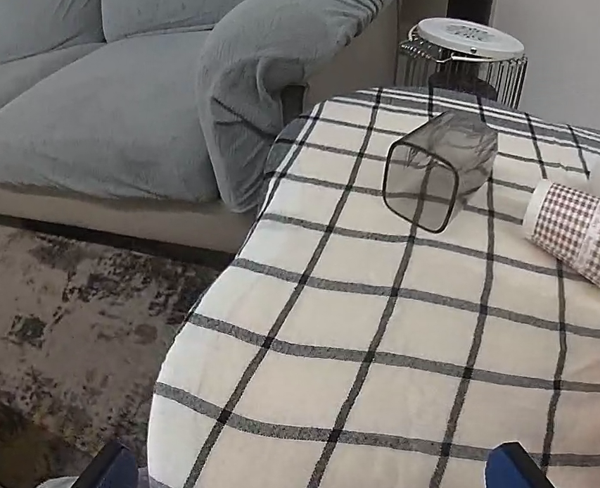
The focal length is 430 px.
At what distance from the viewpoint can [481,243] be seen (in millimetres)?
315

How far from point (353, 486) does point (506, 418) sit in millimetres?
97

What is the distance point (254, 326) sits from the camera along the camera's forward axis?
26.8 cm

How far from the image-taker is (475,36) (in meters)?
0.61

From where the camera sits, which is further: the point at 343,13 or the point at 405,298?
the point at 343,13

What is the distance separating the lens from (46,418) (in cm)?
70.6

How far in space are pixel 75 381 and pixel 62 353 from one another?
87 mm

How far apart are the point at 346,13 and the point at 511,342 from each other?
1.417 ft

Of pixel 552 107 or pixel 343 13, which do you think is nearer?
pixel 343 13

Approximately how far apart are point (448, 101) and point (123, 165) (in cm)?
49.3

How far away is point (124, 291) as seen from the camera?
92.9cm

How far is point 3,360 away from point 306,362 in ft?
2.98

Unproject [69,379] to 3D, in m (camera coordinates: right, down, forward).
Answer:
(-0.480, 0.259, 0.769)

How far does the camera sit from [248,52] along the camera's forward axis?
0.45 m

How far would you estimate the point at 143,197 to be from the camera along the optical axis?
0.70 m

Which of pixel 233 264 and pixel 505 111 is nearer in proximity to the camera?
pixel 233 264

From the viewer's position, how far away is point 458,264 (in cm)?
29.9

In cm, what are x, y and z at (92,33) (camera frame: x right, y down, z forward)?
(-66.7, -72.0, 118.7)

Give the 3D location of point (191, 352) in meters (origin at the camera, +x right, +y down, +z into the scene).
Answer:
(-0.067, 0.065, 0.255)

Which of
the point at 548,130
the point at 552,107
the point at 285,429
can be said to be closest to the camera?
the point at 285,429

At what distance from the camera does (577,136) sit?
0.45m

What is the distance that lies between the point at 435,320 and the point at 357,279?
6.0 cm

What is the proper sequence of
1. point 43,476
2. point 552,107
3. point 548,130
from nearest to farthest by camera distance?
point 548,130 → point 43,476 → point 552,107
